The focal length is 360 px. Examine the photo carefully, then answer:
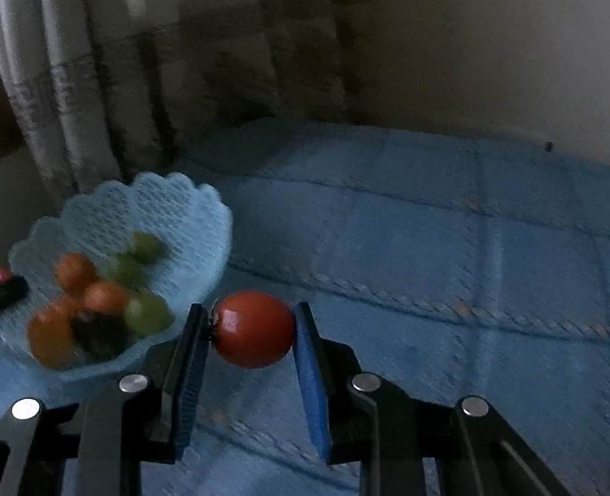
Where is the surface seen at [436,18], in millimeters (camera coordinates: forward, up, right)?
(858, 650, 414)

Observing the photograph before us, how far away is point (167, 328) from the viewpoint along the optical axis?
23.8cm

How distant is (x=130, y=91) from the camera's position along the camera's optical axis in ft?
1.123

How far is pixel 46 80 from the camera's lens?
239mm

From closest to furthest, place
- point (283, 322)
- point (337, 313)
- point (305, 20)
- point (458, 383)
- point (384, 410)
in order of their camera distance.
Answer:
point (384, 410) < point (283, 322) < point (458, 383) < point (337, 313) < point (305, 20)

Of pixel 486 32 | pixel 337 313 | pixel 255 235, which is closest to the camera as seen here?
pixel 337 313

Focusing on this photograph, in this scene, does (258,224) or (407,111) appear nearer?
(258,224)

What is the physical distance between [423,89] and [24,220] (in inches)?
42.60

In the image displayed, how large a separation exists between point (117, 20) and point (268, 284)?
0.315 m

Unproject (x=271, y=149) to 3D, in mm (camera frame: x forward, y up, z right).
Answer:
(452, 125, -41)

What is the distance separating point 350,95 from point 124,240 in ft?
3.239

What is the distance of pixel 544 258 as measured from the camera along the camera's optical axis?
27.4 centimetres

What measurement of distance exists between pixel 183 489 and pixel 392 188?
1.059 feet

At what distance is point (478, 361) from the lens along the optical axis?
0.715ft

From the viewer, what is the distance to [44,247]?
27.9cm

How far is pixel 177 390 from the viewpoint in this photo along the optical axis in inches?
2.95

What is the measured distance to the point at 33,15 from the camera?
19.9 centimetres

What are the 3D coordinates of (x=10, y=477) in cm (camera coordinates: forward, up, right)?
(3.8, -4.3, -4.9)

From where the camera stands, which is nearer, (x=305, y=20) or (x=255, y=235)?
(x=255, y=235)

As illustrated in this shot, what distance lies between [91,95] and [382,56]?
959mm

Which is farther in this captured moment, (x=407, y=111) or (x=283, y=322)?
(x=407, y=111)

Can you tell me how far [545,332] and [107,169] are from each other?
1.368 ft

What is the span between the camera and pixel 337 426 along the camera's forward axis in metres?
0.071
